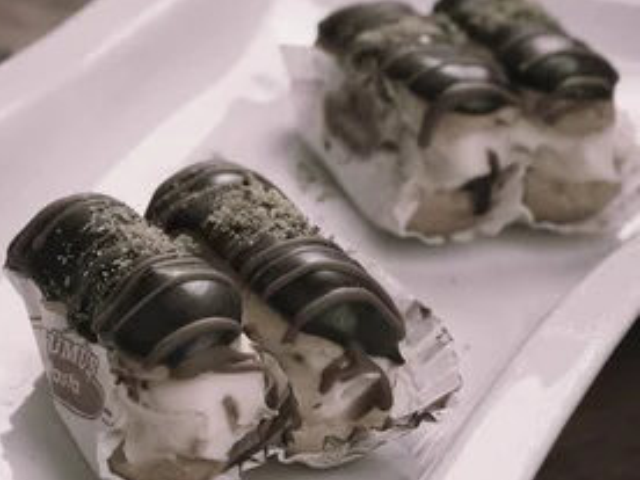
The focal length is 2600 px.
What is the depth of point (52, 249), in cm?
52.2
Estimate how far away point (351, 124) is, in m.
0.610
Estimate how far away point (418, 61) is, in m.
0.581
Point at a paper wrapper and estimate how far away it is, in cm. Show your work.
Location: (105, 437)
Opposite edges: (54, 390), (457, 386)
Size in the image = √((457 - 54)² + (390 - 386)²) = 403 px
Actual size ≈ 8.1 cm
Distance = focal length · actual size / size in the image = 2600 · 8.1 / 403 = 52.3 cm
